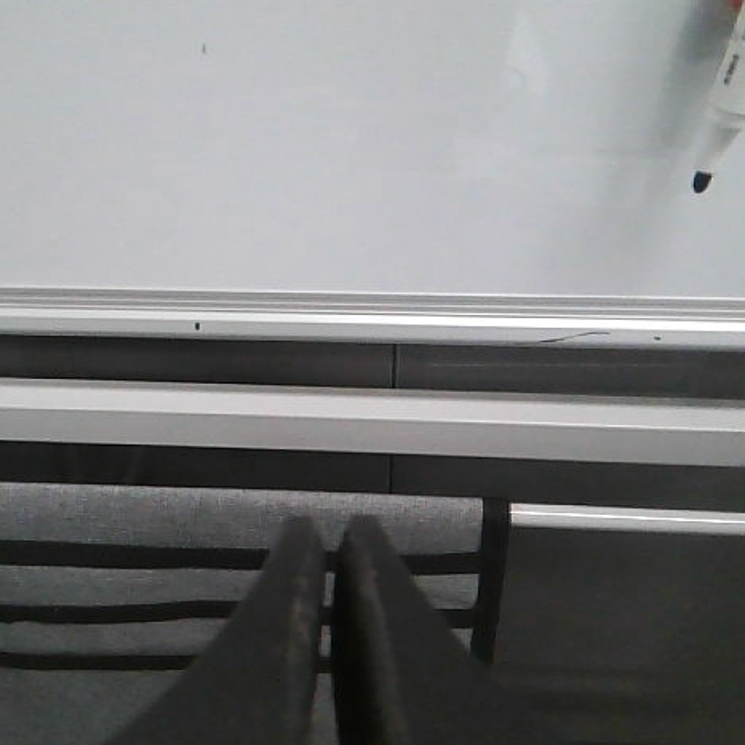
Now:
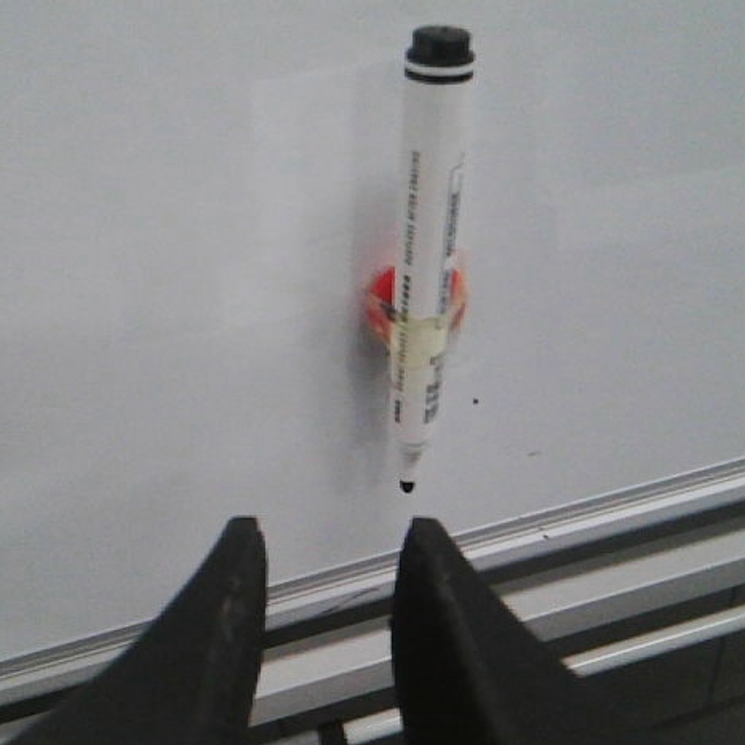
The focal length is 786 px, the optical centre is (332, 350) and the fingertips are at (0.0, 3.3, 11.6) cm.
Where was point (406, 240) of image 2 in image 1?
out of view
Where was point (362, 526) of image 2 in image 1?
[619, 253]
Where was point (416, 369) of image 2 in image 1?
out of view
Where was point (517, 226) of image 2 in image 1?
out of view
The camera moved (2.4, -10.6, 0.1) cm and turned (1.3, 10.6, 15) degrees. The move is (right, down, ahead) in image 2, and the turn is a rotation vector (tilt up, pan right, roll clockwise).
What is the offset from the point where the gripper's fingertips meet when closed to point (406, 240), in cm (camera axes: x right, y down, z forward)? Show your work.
Match in image 1: out of view, so can't triangulate
Depth by eye ≈ 19.4 cm
Right of the camera = (x - centre x) · depth / focal length = (406 - 332) · 19.4 / 786 = 1.8 cm
Down from the camera = (y - centre y) · depth / focal length = (240 - 350) · 19.4 / 786 = -2.7 cm
Offset = (right, down, depth) - fingertips = (1.8, -2.7, 19.4) - (0.0, 3.3, 11.6) = (1.8, -6.0, 7.8) cm
Between the fingers? no
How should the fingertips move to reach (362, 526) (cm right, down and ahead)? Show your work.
Match in image 1: (619, 253)
Lens distortion: small
With the camera's turn undone = (619, 253) rotated by (-1.3, -10.6, -15) degrees = (434, 226)
Parallax in y = 226 - 526 = -300 px
Pixels from centre = 226 - 350 = -124 px
Depth = (focal length · move down - pixels from centre · move ahead) / parallax = (786 · (-10.6) - (-124) · 0.1) / (-300) = (-8331.6 - (-12.4)) / (-300) = -8319.2 / (-300) = 27.7 cm
Right of the camera = (x - centre x) · depth / focal length = (362 - 332) · 27.7 / 786 = 1.1 cm
Down from the camera = (y - centre y) · depth / focal length = (526 - 350) · 27.7 / 786 = 6.2 cm
Offset = (right, down, depth) - fingertips = (1.1, 6.2, 27.7) - (0.0, 3.3, 11.6) = (1.1, 2.9, 16.1) cm
Between the fingers? no
